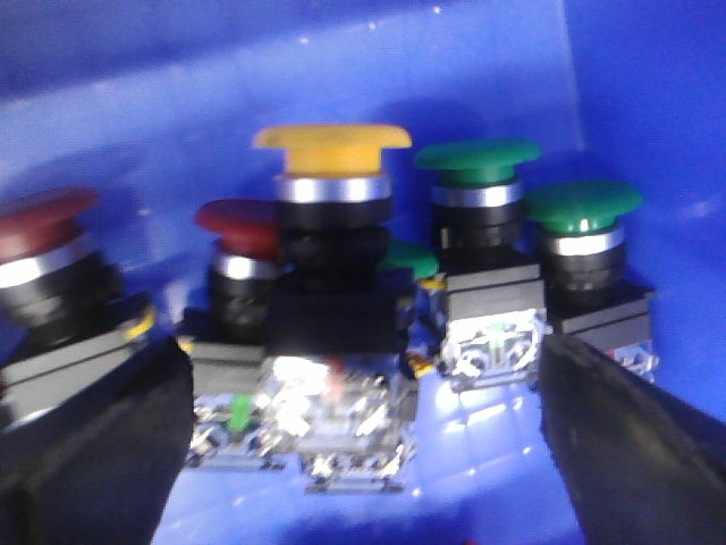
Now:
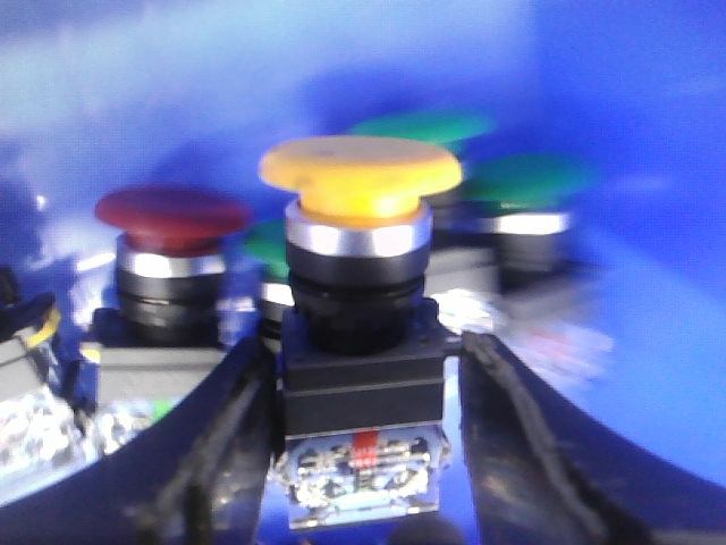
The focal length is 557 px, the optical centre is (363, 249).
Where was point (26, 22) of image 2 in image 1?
[143, 53]
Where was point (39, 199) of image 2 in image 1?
[141, 209]
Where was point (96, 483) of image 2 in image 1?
on the gripper
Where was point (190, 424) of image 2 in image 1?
on the gripper
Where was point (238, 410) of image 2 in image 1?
on the gripper
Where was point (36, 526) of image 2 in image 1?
on the gripper
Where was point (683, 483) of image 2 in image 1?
on the gripper
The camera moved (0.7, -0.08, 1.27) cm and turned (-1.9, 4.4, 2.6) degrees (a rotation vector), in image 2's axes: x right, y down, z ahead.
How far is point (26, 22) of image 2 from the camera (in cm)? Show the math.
Match in image 1: (143, 53)
Lens distortion: small
Without the rotation = (143, 53) rotated by (1.9, -4.4, -2.6) degrees = (79, 36)
Disparity in x = 79 - 26 = 53 px
Pixels from centre = 79 - 363 = -284 px
Depth = (focal length × move right - pixels from centre × move ahead) / disparity = (557 × 0.7 - (-284) × 1.27) / 53 = (389.9 - (-360.68)) / 53 = 750.58 / 53 = 14.2 cm
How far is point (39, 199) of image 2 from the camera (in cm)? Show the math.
Match in image 1: (141, 209)
Lens distortion: small
Without the rotation = (141, 209) rotated by (1.9, -4.4, -2.6) degrees = (87, 200)
Disparity in x = 87 - 39 = 48 px
Pixels from centre = 87 - 363 = -276 px
Depth = (focal length × move right - pixels from centre × move ahead) / disparity = (557 × 0.7 - (-276) × 1.27) / 48 = (389.9 - (-350.52)) / 48 = 740.42 / 48 = 15.4 cm
